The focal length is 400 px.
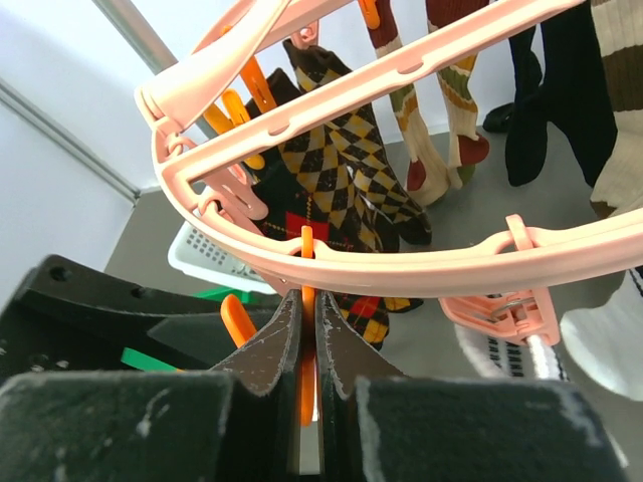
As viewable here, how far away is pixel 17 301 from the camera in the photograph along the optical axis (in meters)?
0.155

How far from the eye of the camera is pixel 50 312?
0.160m

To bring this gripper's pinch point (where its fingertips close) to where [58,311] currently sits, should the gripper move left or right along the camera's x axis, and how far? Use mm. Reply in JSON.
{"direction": "left", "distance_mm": 104}

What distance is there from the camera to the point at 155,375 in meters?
0.034

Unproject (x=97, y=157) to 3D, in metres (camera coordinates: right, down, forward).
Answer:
(-0.540, -0.211, 0.942)

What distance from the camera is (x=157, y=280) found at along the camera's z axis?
783mm

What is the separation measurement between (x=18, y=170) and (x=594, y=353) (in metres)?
1.039

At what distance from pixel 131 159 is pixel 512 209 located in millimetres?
829

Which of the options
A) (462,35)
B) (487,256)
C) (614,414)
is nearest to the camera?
(487,256)

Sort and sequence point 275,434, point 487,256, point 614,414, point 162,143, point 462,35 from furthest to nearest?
1. point 614,414
2. point 162,143
3. point 462,35
4. point 487,256
5. point 275,434

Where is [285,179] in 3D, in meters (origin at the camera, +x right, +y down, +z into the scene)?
(-0.022, -0.041, 0.246)

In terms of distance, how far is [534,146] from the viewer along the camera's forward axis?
1.532 feet

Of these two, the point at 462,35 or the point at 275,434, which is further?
the point at 462,35

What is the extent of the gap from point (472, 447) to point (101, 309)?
0.165 metres

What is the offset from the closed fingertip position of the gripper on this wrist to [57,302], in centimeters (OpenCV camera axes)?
(-10.2, 0.3, 0.8)

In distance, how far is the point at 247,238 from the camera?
0.471 ft

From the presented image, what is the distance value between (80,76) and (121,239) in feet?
1.185

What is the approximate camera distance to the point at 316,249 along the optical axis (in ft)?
0.423

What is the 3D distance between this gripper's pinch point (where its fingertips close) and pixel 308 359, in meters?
0.038

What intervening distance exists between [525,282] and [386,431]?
0.094 meters

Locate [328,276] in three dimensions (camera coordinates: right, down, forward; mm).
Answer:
(2, 10, 123)

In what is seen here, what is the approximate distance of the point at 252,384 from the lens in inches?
2.65

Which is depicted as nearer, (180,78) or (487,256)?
(487,256)

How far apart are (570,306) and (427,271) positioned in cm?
41.3

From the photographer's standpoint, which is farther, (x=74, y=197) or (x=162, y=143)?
(x=74, y=197)

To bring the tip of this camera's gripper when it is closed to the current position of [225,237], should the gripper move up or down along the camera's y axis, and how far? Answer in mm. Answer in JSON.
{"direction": "up", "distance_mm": 23}

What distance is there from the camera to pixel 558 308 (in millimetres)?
443
